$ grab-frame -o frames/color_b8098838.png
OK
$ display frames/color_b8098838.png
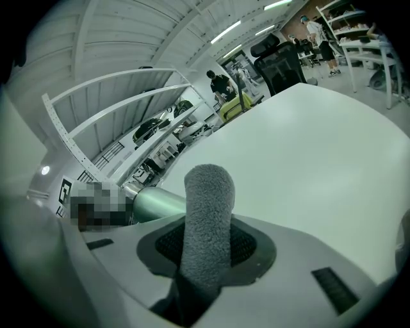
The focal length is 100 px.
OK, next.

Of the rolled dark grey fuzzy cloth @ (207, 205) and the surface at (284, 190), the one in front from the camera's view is the rolled dark grey fuzzy cloth @ (207, 205).
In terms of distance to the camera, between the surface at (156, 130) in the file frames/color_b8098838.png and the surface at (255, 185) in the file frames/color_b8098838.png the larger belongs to the surface at (156, 130) in the file frames/color_b8098838.png.
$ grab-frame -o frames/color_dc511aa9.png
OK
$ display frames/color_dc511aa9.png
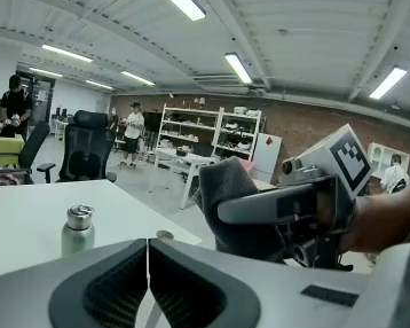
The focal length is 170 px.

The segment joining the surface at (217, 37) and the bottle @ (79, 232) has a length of 3.497 m.
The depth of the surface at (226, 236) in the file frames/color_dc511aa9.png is 0.182 m.
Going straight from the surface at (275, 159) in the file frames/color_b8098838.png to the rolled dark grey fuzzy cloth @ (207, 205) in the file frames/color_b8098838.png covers 0.146 m.
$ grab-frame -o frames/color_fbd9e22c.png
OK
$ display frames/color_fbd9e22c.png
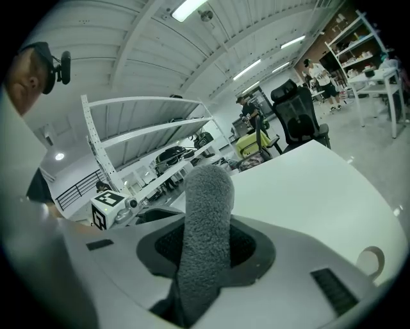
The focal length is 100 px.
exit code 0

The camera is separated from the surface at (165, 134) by 1.182 m.
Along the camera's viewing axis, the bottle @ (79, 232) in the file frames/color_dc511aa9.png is 0.269 m out.
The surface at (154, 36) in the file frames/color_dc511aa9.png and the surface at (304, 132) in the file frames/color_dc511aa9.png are 4.042 m apart.
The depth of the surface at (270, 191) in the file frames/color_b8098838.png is 0.118 m.
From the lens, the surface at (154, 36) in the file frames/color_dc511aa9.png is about 2.810 m away.
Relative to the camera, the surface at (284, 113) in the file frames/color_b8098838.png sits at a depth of 0.200 m.
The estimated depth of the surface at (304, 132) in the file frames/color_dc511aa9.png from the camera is 4.321 m.
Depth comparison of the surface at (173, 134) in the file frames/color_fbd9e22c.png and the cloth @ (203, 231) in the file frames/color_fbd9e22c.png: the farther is the surface at (173, 134) in the file frames/color_fbd9e22c.png.
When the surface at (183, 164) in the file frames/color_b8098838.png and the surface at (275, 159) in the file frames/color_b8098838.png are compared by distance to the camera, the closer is the surface at (275, 159) in the file frames/color_b8098838.png.
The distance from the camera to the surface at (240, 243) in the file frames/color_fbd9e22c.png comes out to 0.062 m.
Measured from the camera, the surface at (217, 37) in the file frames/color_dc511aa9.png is 2.768 m away.
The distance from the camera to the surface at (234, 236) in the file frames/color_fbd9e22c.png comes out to 0.065 m.
